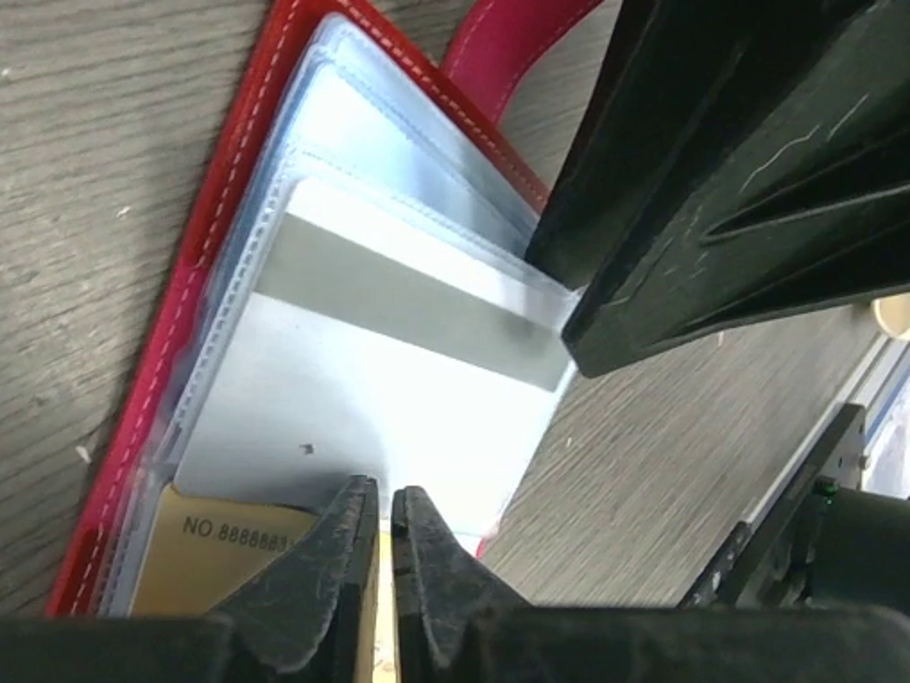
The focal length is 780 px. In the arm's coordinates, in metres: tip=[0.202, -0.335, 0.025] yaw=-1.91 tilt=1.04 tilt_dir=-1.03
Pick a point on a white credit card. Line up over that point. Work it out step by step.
White credit card: at (396, 366)
Going straight down, the gripper lands at: (336, 488)
Gap right in the picture ≈ 0.002 m
Gap up in the picture ≈ 0.025 m
Picture right, in the arm's axes = (cos(yaw), sin(yaw)) = (cos(-1.91), sin(-1.91)) = (-0.333, -0.943)
Picture up, in the arm's axes = (-sin(yaw), cos(yaw)) = (0.943, -0.333)
Move = gap right · picture right + gap up · picture up = 0.002 · (-0.333, -0.943) + 0.025 · (0.943, -0.333) = (0.023, -0.010) m
Target = tip + move = (0.202, -0.335) + (0.023, -0.010) = (0.225, -0.345) m
Distance to move = √(0.023² + (-0.010)²) = 0.025 m
Lined up already (within 0.02 m)? 0.025 ≥ 0.02, so no
